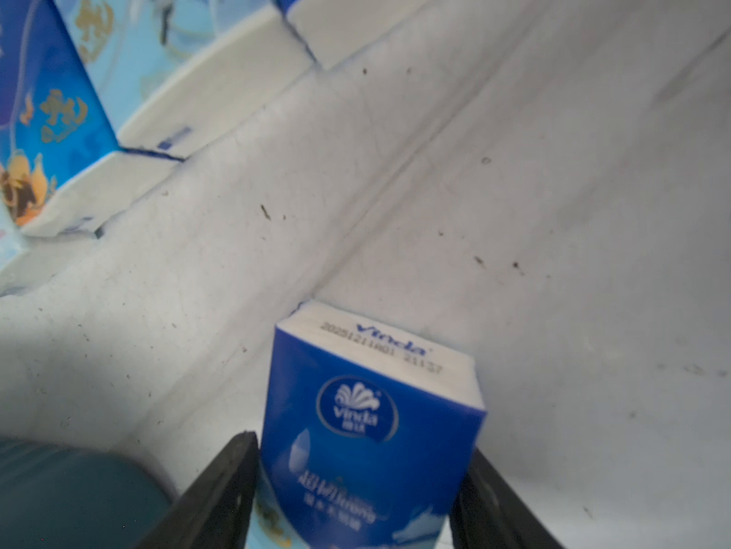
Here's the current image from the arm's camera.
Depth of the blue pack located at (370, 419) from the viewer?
7.2 cm.
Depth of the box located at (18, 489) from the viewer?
11.2 cm.
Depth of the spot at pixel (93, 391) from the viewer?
13.7 cm.
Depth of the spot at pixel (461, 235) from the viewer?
8.5 cm.
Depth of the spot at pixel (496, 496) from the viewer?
6.9 cm.
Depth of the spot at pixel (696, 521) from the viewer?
8.6 cm.
